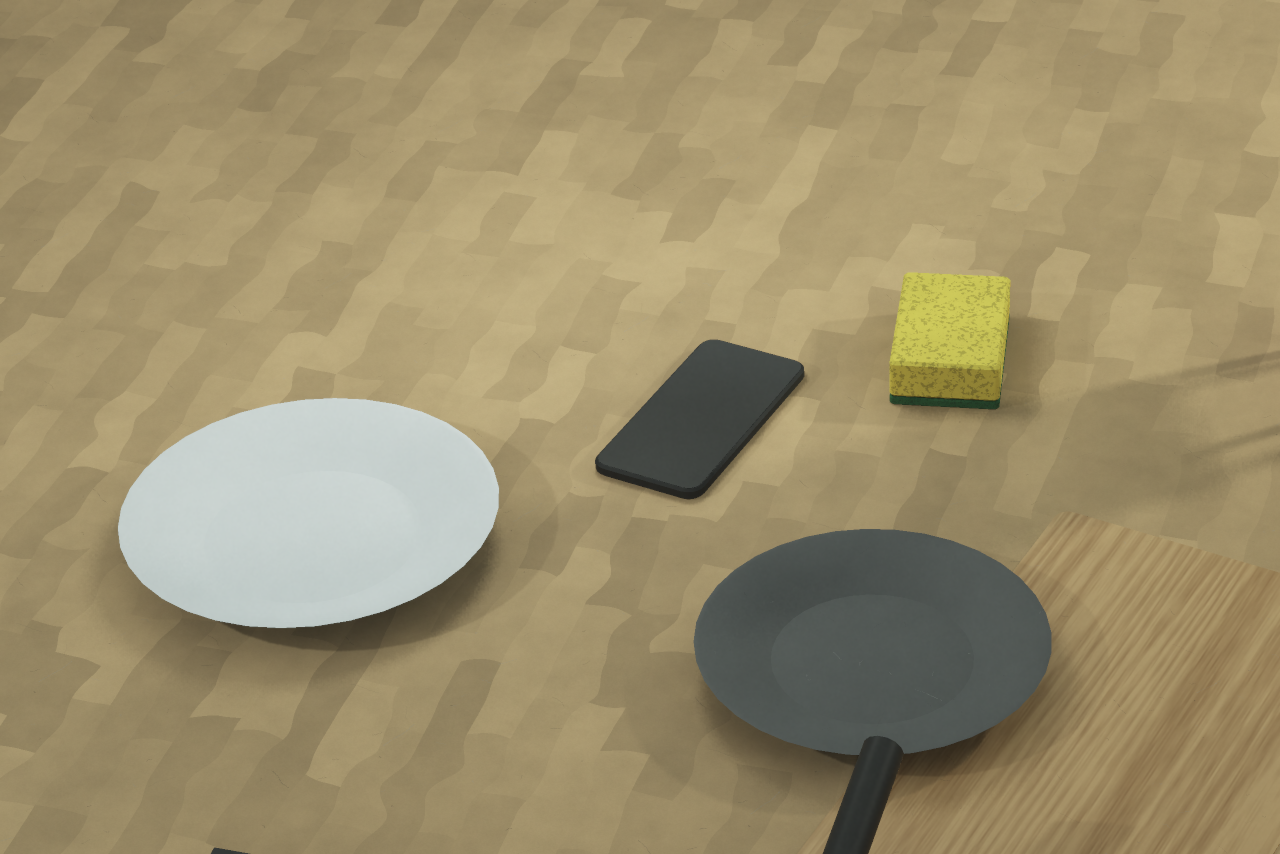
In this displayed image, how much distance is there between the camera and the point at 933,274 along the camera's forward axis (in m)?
2.10

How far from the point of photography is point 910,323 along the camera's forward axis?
6.756 ft

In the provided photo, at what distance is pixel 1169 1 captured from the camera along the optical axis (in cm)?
245.8

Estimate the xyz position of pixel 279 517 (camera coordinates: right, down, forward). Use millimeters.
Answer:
(-219, 55, 1970)

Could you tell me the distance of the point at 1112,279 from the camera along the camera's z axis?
2149 millimetres

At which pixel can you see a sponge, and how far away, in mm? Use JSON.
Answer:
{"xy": [950, 341], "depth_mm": 2041}

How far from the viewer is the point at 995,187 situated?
225.1 centimetres

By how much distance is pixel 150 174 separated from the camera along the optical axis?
2.32m

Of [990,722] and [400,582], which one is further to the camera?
[400,582]

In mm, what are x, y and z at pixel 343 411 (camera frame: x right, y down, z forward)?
(-185, -10, 2028)

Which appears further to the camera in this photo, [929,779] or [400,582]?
[400,582]

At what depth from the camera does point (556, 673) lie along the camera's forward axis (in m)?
1.84

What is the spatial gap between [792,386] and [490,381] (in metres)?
0.20

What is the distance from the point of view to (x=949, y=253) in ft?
7.17

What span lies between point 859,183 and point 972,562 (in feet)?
1.50

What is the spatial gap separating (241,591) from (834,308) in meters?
0.46

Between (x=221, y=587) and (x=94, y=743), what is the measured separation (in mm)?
142
